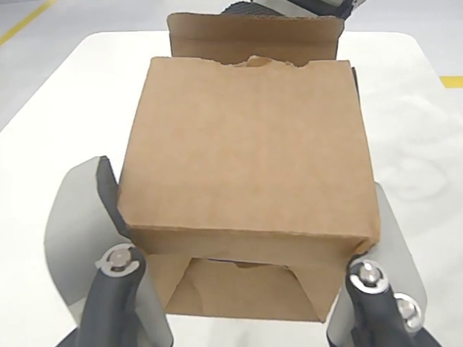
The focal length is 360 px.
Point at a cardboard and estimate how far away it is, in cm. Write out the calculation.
Location: (249, 194)
Edge pixels: (124, 163), (371, 171)
Size in pixels = √((371 - 124)² + (171 - 163)²) = 247 px
Real size ≈ 7.8 cm
Depth = focal length · real size / size in pixels = 360 · 7.8 / 247 = 11.4 cm
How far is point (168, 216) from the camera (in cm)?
10.4
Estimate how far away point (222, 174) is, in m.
0.111
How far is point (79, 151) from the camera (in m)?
0.421
